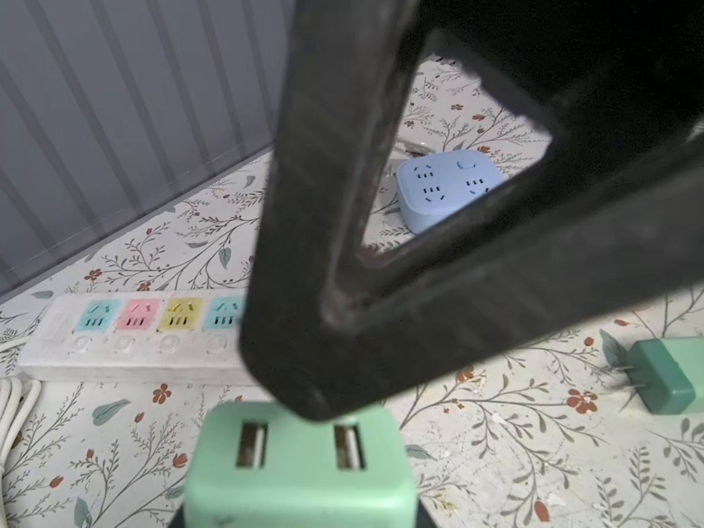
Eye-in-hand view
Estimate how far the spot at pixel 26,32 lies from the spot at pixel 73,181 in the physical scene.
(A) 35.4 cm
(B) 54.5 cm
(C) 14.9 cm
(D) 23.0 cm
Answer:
(C)
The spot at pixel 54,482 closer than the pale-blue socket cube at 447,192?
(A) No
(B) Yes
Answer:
(B)
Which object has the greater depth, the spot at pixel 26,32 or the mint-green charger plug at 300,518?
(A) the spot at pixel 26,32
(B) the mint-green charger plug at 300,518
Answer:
(A)
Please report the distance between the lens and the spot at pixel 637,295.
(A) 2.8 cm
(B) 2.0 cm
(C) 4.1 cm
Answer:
(C)
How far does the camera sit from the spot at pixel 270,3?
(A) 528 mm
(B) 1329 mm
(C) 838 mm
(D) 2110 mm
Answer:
(A)
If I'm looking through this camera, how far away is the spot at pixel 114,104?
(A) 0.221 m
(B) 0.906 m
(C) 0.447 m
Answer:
(C)
